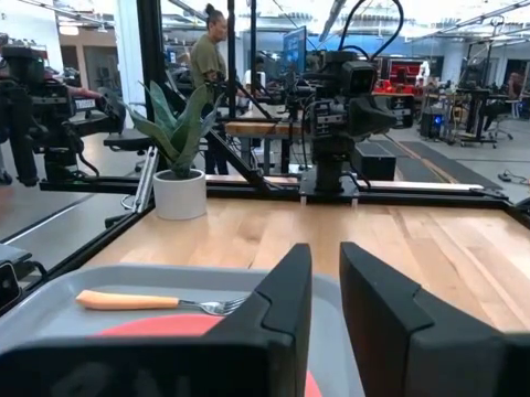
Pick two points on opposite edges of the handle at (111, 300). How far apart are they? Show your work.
Physical size ≈ 10.9 cm
Opposite edges: (76, 298), (175, 306)
Size in pixels = √((175 − 76)² + (306 − 298)²) = 99 px
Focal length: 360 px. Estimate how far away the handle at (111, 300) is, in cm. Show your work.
Depth = focal length × physical size ÷ size in pixels = 360 × 10.9 ÷ 99 = 39.6 cm
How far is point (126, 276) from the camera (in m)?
0.443
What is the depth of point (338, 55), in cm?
63.3
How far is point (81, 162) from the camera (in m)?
0.840
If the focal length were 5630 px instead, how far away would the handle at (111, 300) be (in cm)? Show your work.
Depth = focal length × physical size ÷ size in pixels = 5630 × 10.9 ÷ 99 = 619.9 cm
